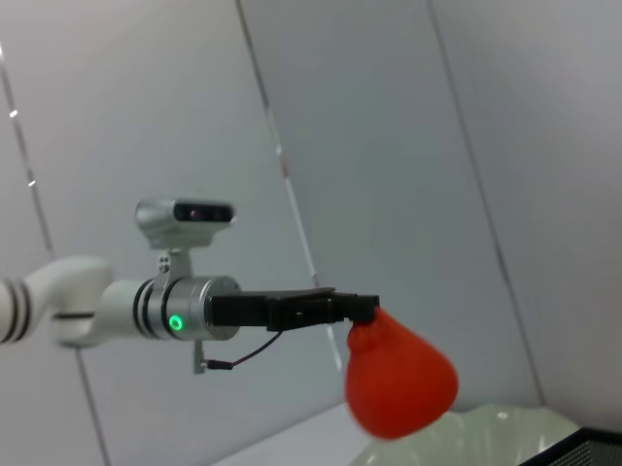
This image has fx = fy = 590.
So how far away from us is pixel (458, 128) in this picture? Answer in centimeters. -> 72.1 cm
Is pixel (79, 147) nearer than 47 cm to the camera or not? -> no
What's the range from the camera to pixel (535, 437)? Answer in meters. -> 0.591 m
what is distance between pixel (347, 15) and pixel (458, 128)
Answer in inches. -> 9.8 in
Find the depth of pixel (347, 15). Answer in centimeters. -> 83.4 cm
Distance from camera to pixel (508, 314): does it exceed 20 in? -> yes
